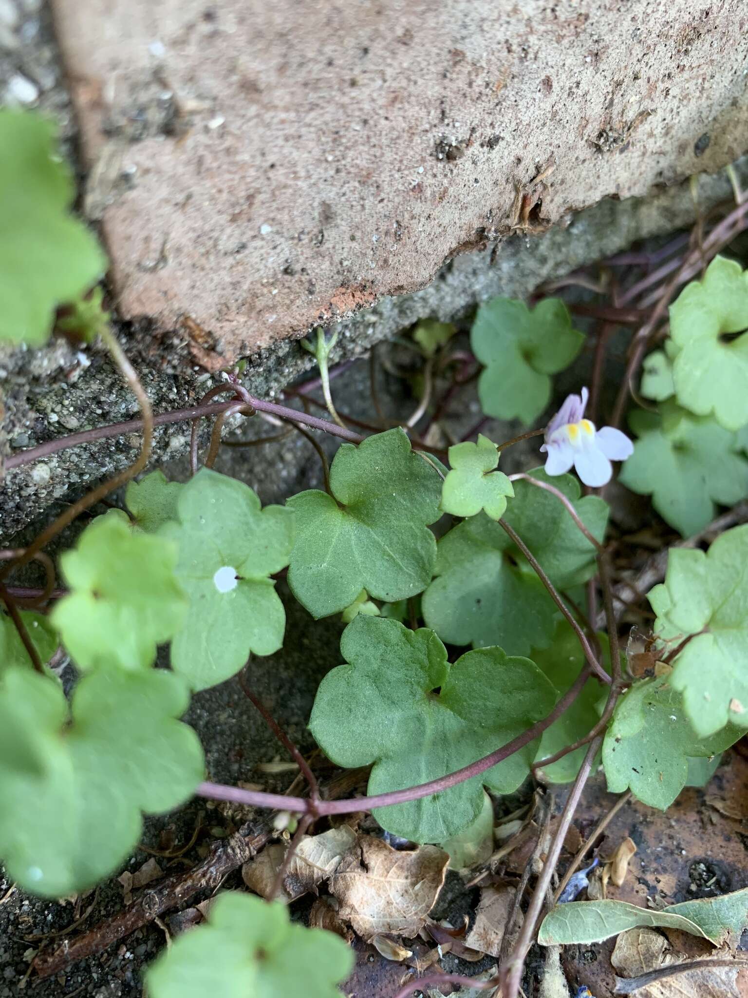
the pale purple flower_width	1.0 centimeters
width of the green lobed leaf near (427, 719)	2.9 centimeters
true width of the fallen plant debris near (387, 887)	1.4 centimeters
nearer item, the green lobed leaf near (427, 719) vs the pale purple flower	the green lobed leaf
